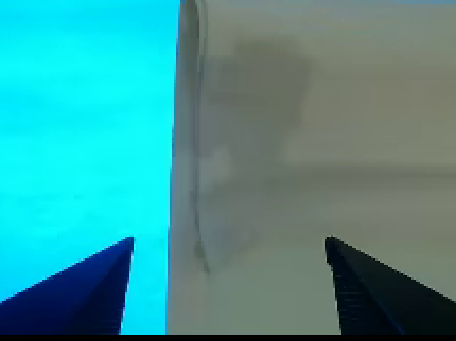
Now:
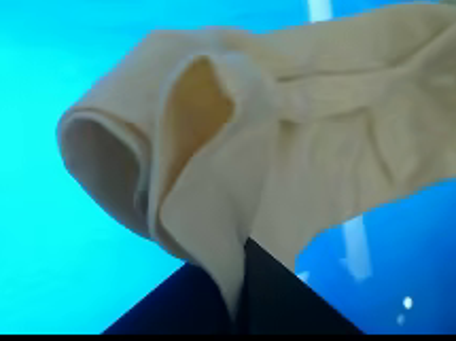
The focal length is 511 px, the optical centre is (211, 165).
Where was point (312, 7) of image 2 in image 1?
out of view
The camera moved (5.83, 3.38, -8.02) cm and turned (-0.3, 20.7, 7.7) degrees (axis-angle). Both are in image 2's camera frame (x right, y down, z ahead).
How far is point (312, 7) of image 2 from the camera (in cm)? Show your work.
Match in image 1: out of view, so can't triangulate
Depth ≈ 47.2 cm
